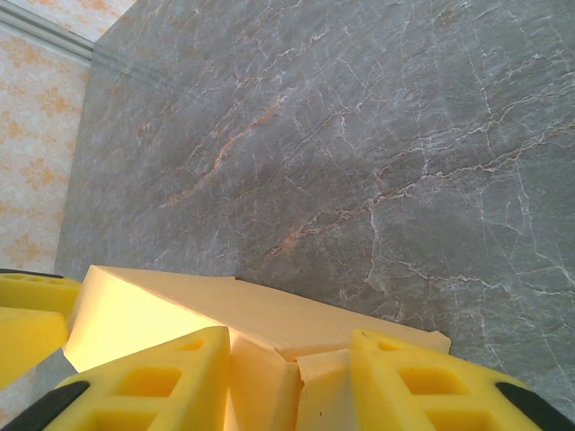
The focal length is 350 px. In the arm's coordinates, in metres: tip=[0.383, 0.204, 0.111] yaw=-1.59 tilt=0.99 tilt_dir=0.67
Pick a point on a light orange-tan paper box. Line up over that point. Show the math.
Light orange-tan paper box: pixel (290, 385)
Going straight down, the gripper lands at: (292, 344)
Gap right in the image ≈ 0.006 m
Gap up in the image ≈ -0.008 m
Image right, in the arm's axes = (cos(yaw), sin(yaw)) = (cos(-1.59), sin(-1.59)) = (-0.019, -1.000)
Image up, in the arm's axes = (-sin(yaw), cos(yaw)) = (1.000, -0.019)
Move = gap right × image right + gap up × image up = 0.006 × (-0.019, -1.000) + (-0.008) × (1.000, -0.019) = (-0.008, -0.006) m
Target = tip + move = (0.383, 0.204) + (-0.008, -0.006) = (0.375, 0.198) m
Distance to move = √((-0.008)² + (-0.006)²) = 0.010 m
Already lined up (within 0.02 m)? 0.010 < 0.02, so yes
